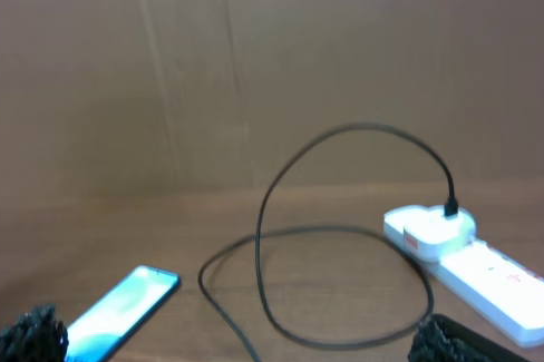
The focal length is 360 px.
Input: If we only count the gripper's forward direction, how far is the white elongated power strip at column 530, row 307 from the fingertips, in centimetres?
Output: roughly 17.0cm
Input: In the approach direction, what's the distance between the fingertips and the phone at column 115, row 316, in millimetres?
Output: roughly 240mm
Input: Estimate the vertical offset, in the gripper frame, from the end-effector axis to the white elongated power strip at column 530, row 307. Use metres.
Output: 0.141m down
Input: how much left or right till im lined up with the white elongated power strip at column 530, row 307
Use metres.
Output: 0.241m right
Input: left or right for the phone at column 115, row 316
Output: left
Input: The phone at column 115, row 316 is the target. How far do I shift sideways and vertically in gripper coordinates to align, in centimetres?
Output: 15.0cm left; 21.7cm down
